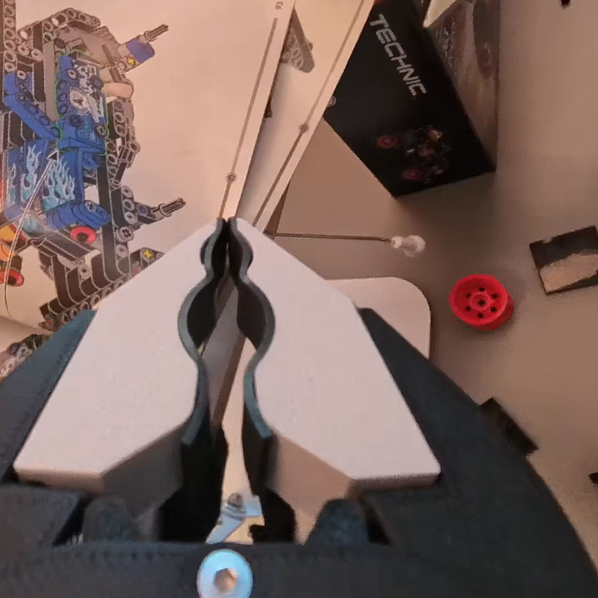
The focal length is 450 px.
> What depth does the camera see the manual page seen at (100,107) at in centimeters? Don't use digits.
fourteen centimetres
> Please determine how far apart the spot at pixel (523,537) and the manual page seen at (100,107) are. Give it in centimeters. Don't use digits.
sixteen centimetres
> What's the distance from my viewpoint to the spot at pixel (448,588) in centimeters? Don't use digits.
five centimetres
